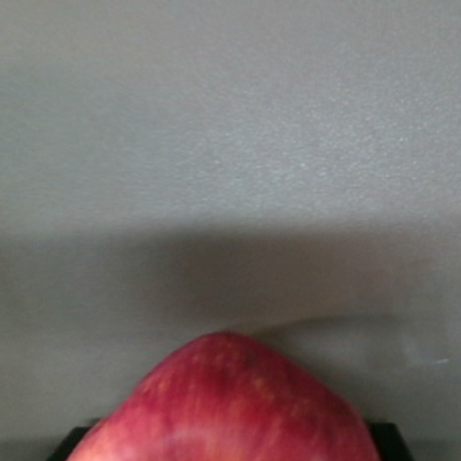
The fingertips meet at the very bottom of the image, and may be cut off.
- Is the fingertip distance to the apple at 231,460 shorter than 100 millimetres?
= yes
